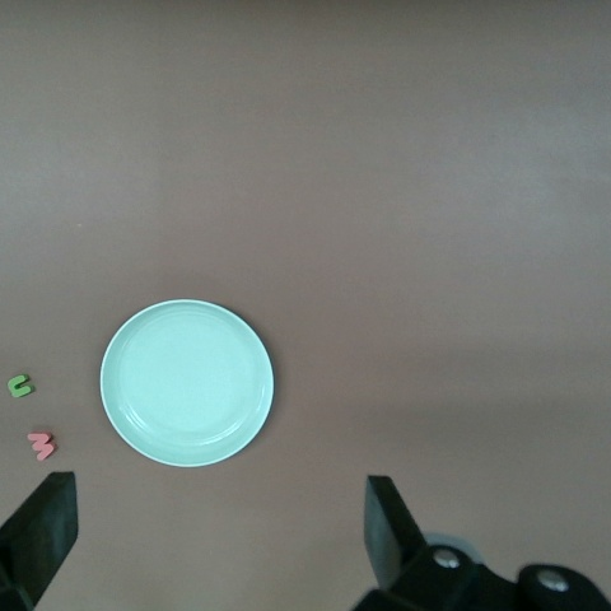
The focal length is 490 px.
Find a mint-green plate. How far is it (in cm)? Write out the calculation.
Position in the image: (187, 378)
Opposite edges: (101, 383), (273, 383)
Size in pixels = 273 - 101 = 172 px
Physical size ≈ 19.8 cm
Distance = focal length * physical size / size in pixels = 490 * 19.8 / 172 = 56.4 cm
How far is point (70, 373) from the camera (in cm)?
59.0
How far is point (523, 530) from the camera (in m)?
0.61
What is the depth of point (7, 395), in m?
0.59
